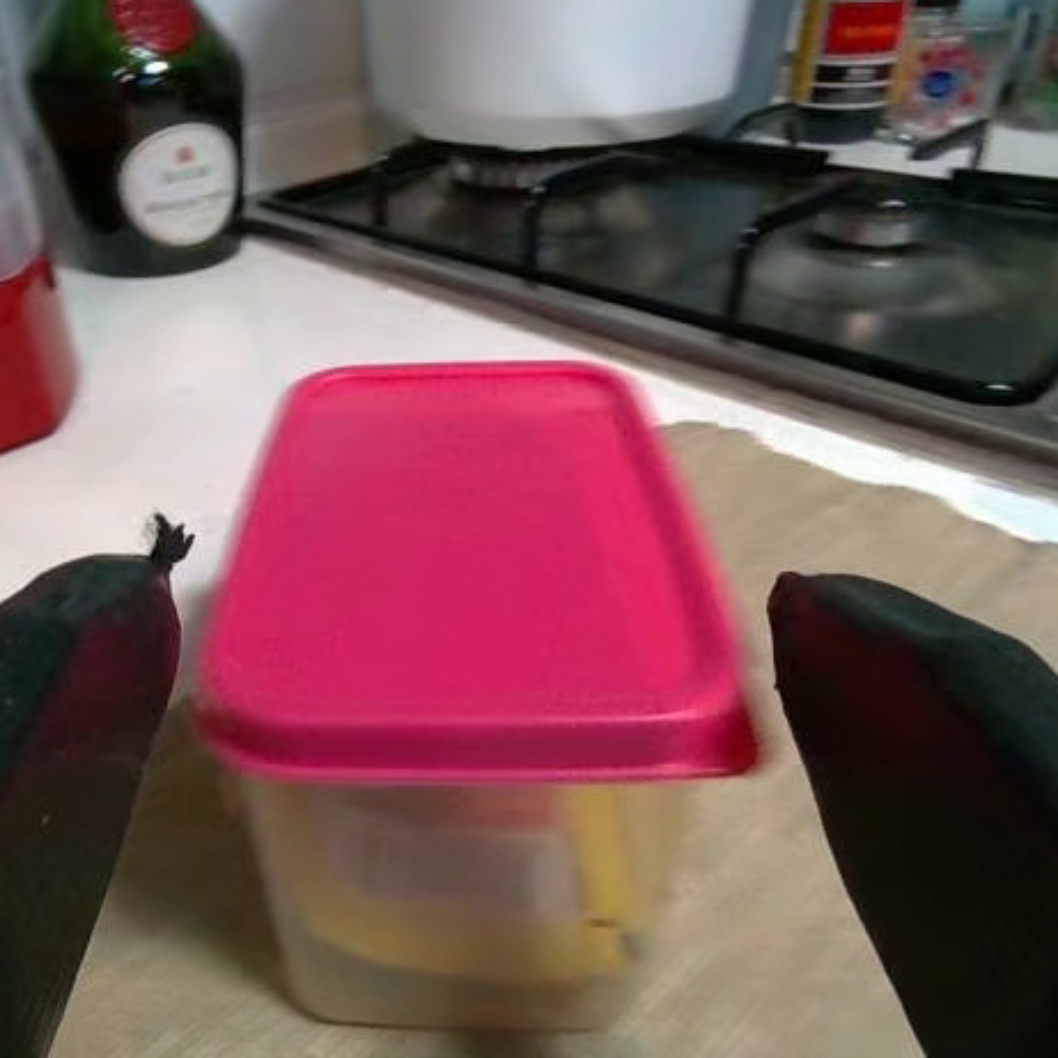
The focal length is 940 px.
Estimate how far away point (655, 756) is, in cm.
9.9
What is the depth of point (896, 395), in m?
0.28
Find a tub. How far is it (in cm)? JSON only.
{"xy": [476, 717], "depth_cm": 10.1}
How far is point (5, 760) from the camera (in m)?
0.06
